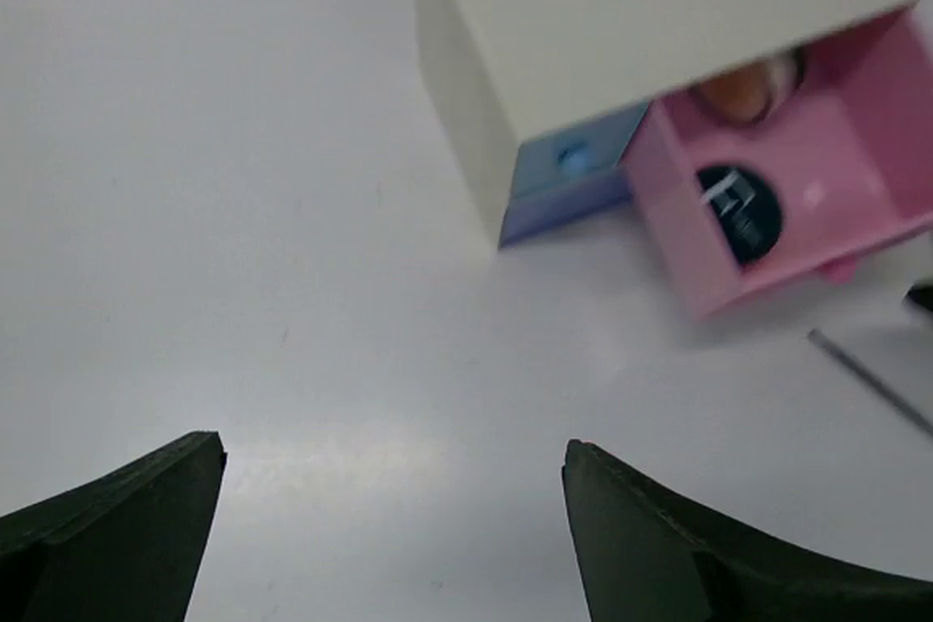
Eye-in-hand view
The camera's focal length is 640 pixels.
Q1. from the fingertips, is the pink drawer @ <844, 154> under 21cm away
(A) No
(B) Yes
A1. (A)

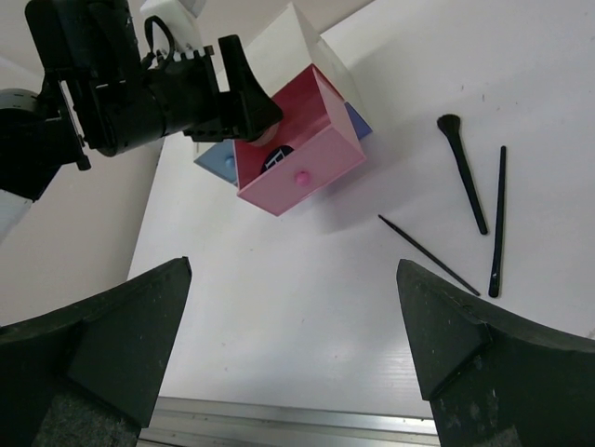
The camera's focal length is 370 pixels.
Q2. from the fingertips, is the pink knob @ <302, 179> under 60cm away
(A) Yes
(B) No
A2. (A)

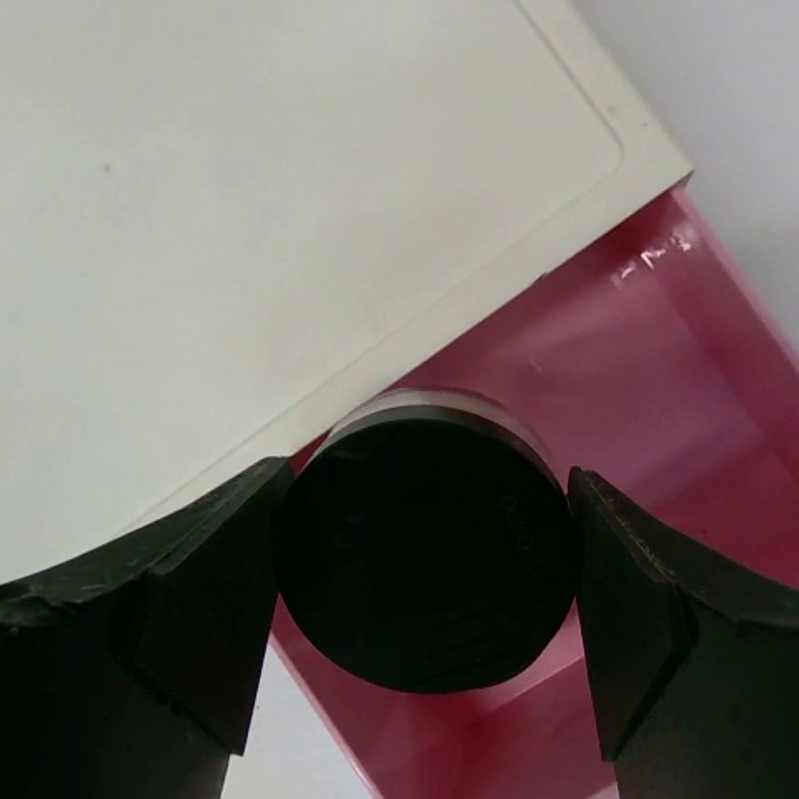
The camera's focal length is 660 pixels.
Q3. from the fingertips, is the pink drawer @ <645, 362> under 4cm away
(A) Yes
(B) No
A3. (B)

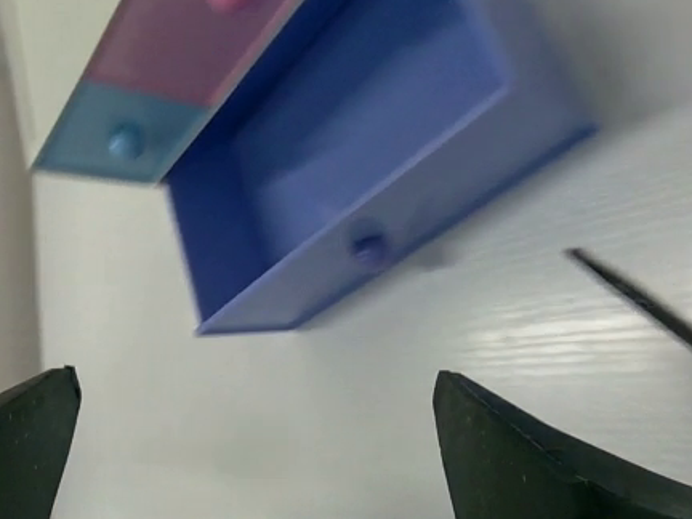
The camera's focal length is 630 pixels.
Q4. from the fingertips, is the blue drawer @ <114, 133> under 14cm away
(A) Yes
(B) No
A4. (B)

